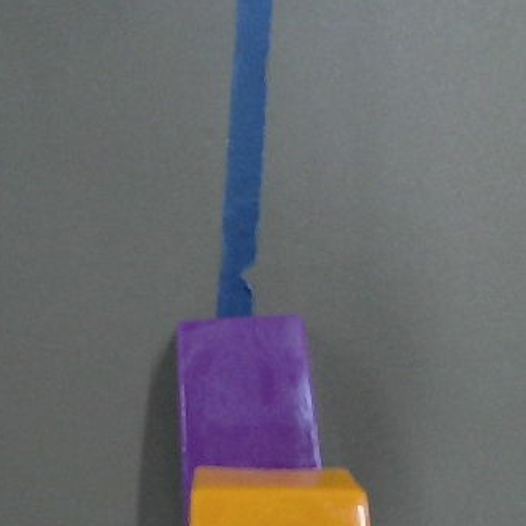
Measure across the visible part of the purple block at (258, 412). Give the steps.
Physical size ≈ 3.1 cm
Edge pixels: (182, 420), (313, 408)
Size in the image = sqrt((313 - 182)^2 + (420 - 408)^2) = 132 px
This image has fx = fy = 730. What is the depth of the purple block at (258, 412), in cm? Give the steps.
Distance = focal length * physical size / size in the image = 730 * 3.1 / 132 = 17.1 cm
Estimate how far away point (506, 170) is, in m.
0.202
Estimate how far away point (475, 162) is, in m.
0.202
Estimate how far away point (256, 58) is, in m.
0.205
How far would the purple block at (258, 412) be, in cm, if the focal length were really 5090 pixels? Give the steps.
Distance = focal length * physical size / size in the image = 5090 * 3.1 / 132 = 119.5 cm
